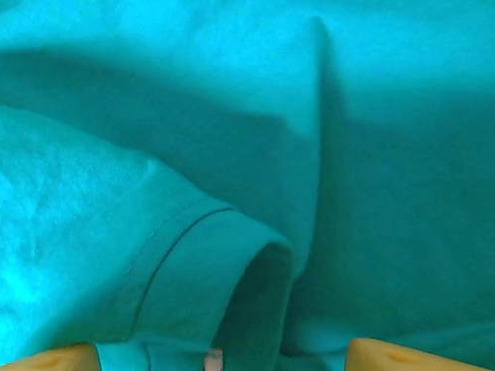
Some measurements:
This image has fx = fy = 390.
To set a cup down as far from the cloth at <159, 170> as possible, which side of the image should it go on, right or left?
Right
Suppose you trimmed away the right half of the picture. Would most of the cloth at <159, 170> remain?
Yes
